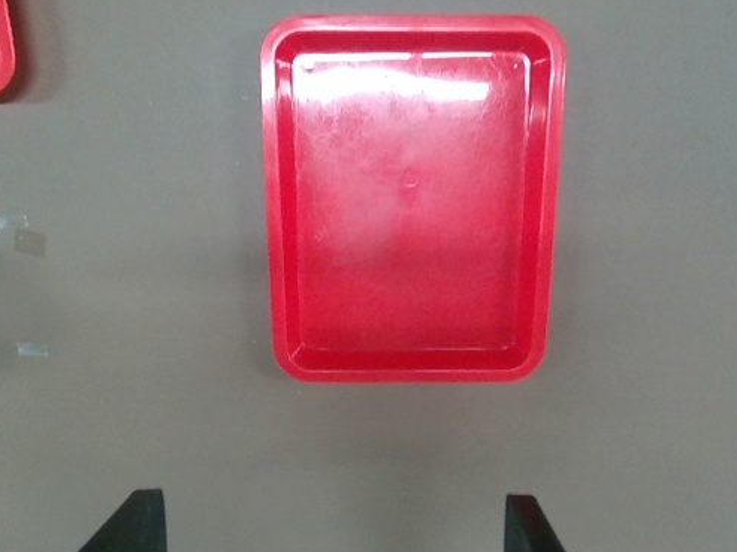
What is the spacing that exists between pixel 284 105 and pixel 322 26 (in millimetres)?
75

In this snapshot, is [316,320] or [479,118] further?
[316,320]

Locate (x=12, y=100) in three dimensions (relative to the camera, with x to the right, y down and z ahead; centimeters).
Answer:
(-33.1, -16.2, 54.5)

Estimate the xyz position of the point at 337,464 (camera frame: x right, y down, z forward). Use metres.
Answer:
(-0.034, 0.204, 0.621)

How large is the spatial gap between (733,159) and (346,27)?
38.1cm

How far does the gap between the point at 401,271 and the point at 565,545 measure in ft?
1.209

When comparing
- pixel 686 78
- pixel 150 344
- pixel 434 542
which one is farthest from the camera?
pixel 434 542

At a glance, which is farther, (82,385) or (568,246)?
(82,385)

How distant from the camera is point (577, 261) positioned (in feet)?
1.860

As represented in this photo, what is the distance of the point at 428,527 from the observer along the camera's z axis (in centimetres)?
63.6

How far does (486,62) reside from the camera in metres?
0.527

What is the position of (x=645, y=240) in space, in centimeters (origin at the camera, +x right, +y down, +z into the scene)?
(27.1, -3.5, 56.1)

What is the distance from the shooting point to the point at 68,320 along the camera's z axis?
1.940 ft

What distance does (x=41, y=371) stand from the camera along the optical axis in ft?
1.983

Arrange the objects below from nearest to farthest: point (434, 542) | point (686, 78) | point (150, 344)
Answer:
point (686, 78)
point (150, 344)
point (434, 542)

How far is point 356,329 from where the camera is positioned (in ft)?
1.923

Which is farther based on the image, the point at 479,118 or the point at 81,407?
the point at 81,407

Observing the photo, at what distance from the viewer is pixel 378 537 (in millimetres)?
640

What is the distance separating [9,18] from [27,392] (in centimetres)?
36.3

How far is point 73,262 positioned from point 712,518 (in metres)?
0.736

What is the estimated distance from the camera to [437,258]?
22.40 inches

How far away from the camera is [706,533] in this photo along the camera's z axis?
2.069ft

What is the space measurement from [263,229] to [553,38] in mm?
313
